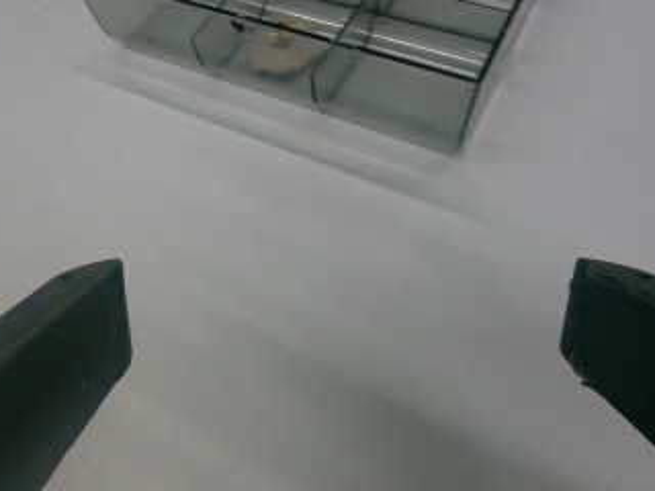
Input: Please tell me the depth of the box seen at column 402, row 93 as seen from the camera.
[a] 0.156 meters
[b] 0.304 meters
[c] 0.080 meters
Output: [a]
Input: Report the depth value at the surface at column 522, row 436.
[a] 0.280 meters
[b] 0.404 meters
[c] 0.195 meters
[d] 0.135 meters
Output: [d]
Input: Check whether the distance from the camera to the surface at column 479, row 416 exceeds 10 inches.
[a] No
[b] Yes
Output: [a]
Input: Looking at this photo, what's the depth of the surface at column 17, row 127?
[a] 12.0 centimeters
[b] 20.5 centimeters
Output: [b]
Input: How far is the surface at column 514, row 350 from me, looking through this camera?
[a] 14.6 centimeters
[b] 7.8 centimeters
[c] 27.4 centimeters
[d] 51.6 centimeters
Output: [a]
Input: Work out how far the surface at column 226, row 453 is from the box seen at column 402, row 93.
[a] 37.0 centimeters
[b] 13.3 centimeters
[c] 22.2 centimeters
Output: [b]
